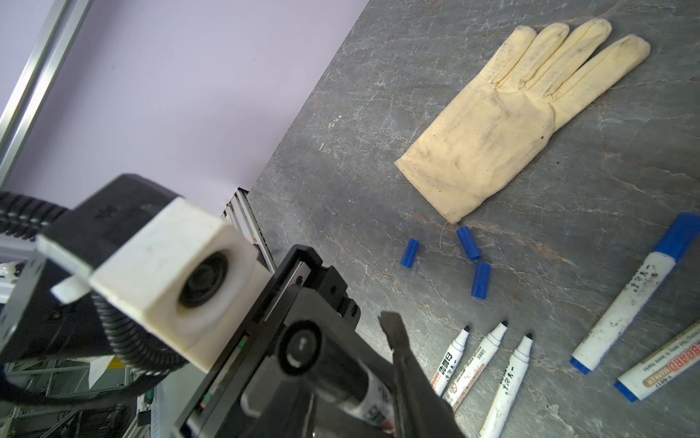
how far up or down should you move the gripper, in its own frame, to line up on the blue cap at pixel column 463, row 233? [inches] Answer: You'd move 2.3 in down.
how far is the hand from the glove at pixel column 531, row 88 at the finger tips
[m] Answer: Close to 0.333 m.
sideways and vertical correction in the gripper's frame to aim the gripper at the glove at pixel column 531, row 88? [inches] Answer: Shift 8.2 in to the right and 3.1 in up.
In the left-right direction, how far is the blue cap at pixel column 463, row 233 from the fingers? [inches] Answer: About 4.9 in to the right, I think.
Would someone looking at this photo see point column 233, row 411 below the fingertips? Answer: Yes.
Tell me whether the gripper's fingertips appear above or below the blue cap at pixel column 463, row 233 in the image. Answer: The gripper's fingertips appear below the blue cap at pixel column 463, row 233 in the image.
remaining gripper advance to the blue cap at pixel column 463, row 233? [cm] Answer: Around 17.3 cm to go.
